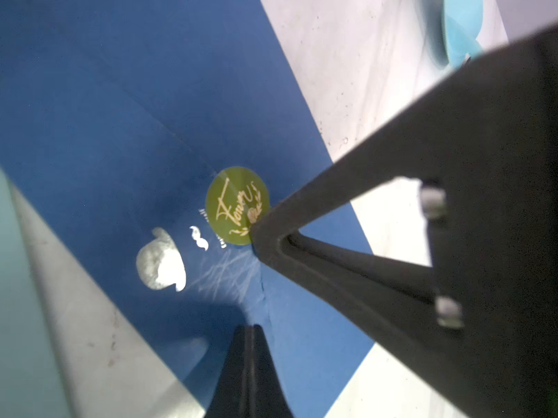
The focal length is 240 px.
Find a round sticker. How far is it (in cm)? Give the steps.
Location: (238, 198)
Edge pixels: (219, 235), (253, 172)
Span in the image = √((253 - 219)² + (235 - 172)²) = 72 px
True span ≈ 2.9 cm
Depth = focal length · true span / span in the image = 240 · 2.9 / 72 = 9.7 cm
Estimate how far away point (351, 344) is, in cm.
12.9
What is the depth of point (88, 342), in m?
0.075
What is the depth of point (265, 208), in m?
0.103
